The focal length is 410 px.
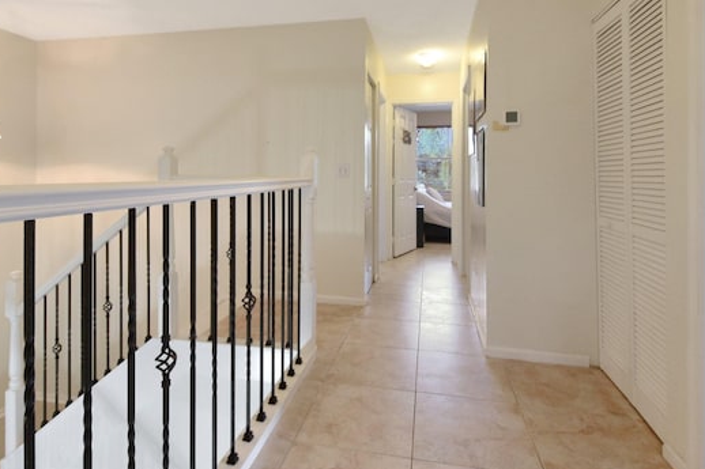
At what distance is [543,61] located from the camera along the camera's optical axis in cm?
230

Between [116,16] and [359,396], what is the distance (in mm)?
3612

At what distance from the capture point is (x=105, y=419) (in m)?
2.24

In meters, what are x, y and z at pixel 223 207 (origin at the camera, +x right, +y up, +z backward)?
(-1.15, 0.25, -3.66)

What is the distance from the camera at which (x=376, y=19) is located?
340 cm

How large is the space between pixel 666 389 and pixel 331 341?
1.72 metres

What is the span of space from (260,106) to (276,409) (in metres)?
2.67

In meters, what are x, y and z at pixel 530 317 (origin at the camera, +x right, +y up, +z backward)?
(1.04, -0.48, -2.45)

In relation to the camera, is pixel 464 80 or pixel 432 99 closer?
pixel 464 80

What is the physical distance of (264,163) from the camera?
368cm

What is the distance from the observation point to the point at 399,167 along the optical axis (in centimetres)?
552

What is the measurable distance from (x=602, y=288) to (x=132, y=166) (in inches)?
158

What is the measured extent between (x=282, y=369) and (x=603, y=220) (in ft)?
6.06

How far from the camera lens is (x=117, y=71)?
3876 mm

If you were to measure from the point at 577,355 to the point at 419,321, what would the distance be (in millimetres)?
1066

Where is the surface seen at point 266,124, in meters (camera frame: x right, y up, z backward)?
(-0.77, 0.99, -3.63)

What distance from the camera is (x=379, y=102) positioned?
14.3 feet

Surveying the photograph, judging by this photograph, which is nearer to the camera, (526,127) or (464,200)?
(526,127)

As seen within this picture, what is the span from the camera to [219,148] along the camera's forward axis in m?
3.75

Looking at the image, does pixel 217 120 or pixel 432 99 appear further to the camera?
pixel 432 99

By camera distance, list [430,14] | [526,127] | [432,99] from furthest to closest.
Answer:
[432,99], [430,14], [526,127]

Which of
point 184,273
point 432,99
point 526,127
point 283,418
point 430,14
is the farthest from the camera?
point 432,99

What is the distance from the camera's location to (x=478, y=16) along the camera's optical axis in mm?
3010
